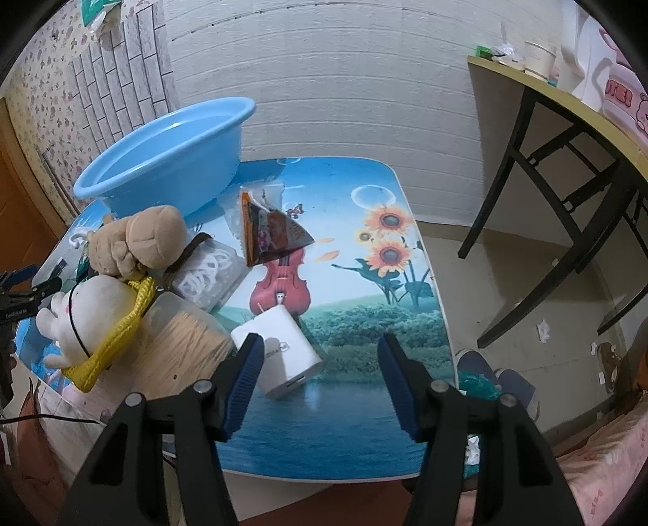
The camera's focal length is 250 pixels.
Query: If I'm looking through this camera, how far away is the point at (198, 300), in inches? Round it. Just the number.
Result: 6
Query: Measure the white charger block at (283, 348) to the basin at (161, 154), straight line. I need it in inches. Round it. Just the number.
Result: 7
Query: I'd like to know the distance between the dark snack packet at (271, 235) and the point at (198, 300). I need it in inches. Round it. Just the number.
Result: 3
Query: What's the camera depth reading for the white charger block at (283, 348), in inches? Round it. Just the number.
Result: 5
